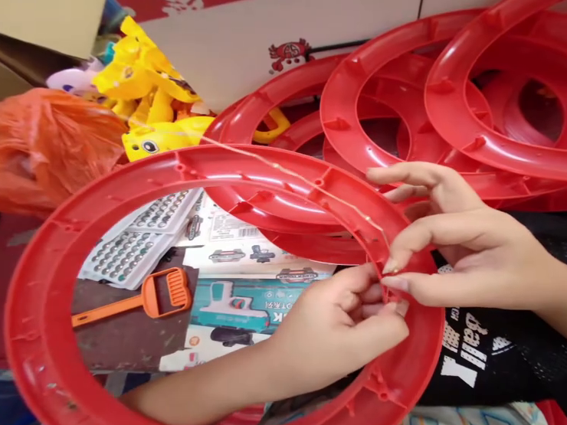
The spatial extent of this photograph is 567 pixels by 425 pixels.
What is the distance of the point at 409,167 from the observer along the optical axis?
12.9 cm

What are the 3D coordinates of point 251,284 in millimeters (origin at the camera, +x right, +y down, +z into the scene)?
(-37, 112, 293)

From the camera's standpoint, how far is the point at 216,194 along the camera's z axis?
0.309 meters

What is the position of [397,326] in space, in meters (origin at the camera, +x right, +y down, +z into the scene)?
(0.061, 0.082, 0.116)

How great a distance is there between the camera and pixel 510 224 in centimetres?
10.4

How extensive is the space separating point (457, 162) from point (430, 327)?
206 millimetres

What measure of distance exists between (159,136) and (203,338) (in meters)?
0.335

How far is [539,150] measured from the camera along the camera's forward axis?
0.586ft

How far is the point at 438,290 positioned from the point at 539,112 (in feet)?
1.281

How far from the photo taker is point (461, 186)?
122 millimetres

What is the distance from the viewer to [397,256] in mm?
121

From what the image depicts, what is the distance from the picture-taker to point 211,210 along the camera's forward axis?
379 mm

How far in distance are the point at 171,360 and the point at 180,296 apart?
0.086 m

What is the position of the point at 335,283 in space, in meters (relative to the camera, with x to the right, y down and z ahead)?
(0.031, 0.057, 0.142)

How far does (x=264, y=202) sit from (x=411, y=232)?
17.8 cm

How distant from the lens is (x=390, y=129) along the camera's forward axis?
0.357 meters

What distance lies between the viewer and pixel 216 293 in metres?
0.301

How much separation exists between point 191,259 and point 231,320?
11.8cm
